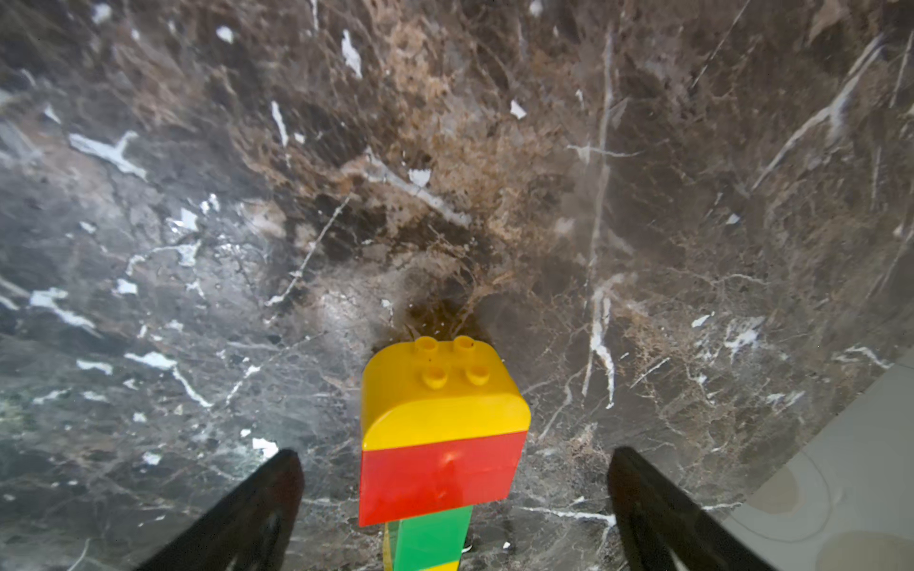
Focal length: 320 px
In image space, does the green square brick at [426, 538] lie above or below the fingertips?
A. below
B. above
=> A
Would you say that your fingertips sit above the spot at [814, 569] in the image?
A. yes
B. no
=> A
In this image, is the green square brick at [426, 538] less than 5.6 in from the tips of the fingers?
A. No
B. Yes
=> B
